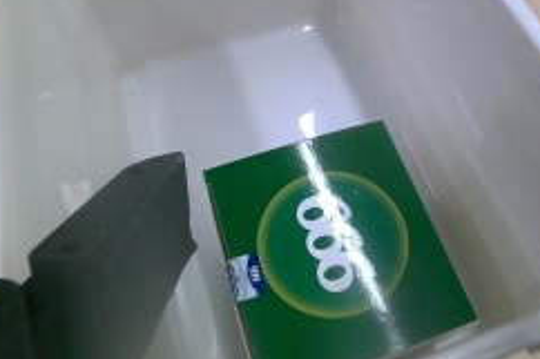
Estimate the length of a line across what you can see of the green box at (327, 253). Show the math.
Actual span ~ 7.3 cm
Endpoints: (235, 289), (426, 216)
Apparent span = sqrt((426 - 235)**2 + (289 - 216)**2) = 204 px
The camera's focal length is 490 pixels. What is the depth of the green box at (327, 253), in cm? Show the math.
Distance from the camera = focal length * actual span / apparent span = 490 * 7.3 / 204 = 17.5 cm
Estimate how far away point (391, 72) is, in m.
0.280
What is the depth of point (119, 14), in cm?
27.3
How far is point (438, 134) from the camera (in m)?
0.247
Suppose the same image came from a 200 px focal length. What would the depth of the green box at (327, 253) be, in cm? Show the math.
Distance from the camera = focal length * actual span / apparent span = 200 * 7.3 / 204 = 7.2 cm
